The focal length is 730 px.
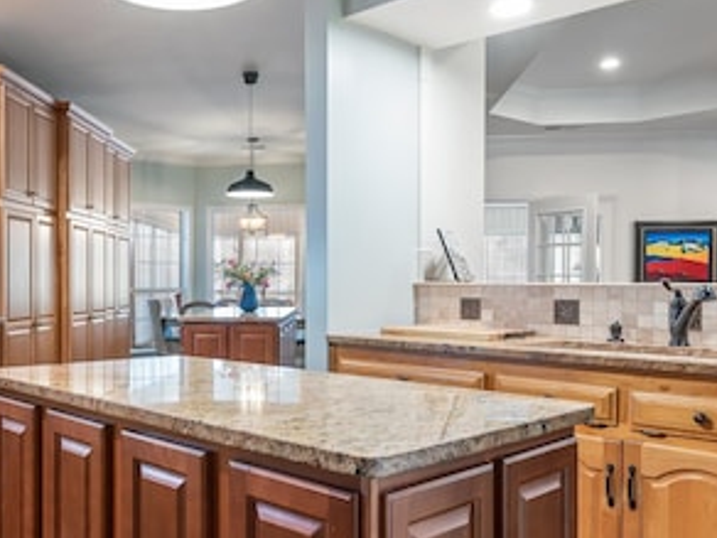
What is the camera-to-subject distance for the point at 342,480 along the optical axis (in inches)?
41.2

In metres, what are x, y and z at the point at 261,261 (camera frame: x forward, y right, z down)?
(9.41, -1.30, -0.09)

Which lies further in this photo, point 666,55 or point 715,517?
point 666,55

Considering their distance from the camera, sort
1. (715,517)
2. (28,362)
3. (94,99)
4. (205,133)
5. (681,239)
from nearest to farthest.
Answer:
(715,517) < (681,239) < (28,362) < (94,99) < (205,133)

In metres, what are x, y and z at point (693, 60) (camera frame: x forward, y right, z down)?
(3.21, 1.27, -0.81)

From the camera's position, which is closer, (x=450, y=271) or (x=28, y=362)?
(x=450, y=271)

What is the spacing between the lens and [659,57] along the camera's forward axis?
3.31 meters

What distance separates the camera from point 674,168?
3.21 m

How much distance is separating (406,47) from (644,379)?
1.81 metres

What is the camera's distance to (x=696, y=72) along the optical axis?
3208 mm

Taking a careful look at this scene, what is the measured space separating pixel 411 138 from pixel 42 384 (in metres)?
2.26

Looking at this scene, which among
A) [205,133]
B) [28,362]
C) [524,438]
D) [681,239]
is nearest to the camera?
[524,438]

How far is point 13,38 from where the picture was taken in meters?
4.36

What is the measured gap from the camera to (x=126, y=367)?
1908 mm

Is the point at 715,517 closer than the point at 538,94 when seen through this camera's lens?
Yes

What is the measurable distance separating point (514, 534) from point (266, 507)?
1.39 ft

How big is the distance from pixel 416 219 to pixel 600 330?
0.90 metres

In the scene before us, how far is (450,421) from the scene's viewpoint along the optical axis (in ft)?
4.25

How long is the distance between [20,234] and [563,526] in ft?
12.9

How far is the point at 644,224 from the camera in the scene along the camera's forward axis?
3176 mm

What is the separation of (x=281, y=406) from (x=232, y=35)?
3.74m

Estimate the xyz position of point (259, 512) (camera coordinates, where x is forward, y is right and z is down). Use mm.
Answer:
(1126, -159, 379)

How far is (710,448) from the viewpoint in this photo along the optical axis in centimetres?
230
